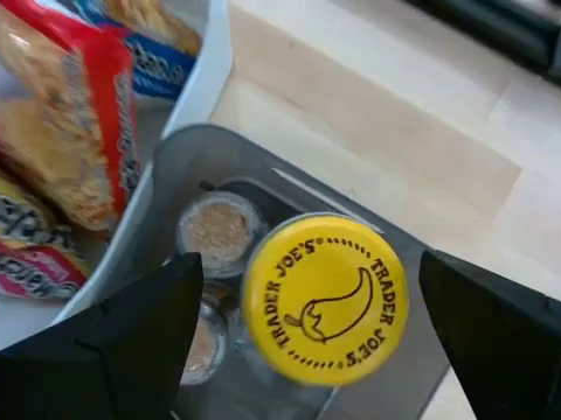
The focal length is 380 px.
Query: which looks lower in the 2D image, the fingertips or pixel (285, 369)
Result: pixel (285, 369)
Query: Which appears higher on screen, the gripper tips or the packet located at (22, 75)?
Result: the packet located at (22, 75)
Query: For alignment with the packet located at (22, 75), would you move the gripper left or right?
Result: left
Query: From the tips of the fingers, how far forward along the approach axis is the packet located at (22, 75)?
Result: around 3.1cm
